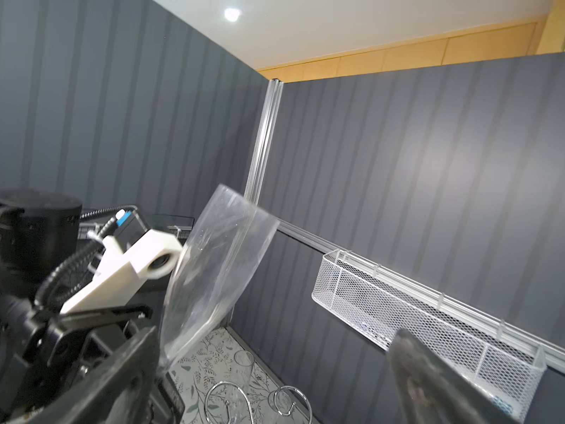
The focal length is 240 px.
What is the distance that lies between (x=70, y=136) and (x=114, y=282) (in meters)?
0.542

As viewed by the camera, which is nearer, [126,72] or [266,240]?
[266,240]

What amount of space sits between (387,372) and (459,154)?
0.512 metres

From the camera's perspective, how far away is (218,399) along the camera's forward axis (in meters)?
0.675

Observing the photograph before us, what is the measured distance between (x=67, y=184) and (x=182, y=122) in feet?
1.062

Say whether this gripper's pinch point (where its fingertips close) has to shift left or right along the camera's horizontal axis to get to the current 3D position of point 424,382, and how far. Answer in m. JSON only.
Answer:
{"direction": "right", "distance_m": 0.048}

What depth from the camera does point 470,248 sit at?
1.675 feet

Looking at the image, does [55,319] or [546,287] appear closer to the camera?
[55,319]

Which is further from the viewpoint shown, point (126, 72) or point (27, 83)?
point (126, 72)

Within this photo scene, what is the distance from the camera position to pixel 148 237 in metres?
0.183

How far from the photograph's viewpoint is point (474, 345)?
1.381 feet

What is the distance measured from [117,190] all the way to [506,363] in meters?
0.876

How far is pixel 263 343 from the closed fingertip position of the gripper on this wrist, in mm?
900

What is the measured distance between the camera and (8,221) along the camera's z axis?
0.583ft

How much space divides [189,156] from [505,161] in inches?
30.98

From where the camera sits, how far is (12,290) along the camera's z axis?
18.5 centimetres

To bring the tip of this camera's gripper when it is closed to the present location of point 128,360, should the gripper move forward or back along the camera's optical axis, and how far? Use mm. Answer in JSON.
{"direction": "back", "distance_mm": 20}

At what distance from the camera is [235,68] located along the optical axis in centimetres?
77.9

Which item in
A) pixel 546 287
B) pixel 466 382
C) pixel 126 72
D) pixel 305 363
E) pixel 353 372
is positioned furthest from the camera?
pixel 305 363

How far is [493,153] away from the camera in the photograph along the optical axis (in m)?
0.493

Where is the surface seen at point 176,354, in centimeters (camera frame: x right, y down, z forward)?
(-7.8, 9.8, 17.4)

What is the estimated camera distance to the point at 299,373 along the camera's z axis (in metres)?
0.782

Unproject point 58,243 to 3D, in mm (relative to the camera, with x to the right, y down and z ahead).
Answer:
(-195, 26, 200)

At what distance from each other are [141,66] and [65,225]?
558 mm

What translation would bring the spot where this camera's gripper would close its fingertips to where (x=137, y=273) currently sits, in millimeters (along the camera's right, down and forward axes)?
(-107, -4, 84)

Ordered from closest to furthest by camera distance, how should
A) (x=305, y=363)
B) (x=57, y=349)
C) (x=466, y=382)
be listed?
1. (x=466, y=382)
2. (x=57, y=349)
3. (x=305, y=363)

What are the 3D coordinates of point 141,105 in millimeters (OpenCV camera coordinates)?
(-376, -264, 613)
